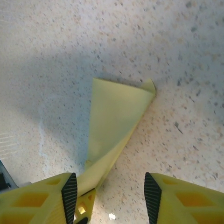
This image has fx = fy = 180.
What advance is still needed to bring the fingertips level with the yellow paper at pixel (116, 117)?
Roughly 3.8 inches.

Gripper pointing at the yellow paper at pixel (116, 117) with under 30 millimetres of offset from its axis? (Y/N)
Y

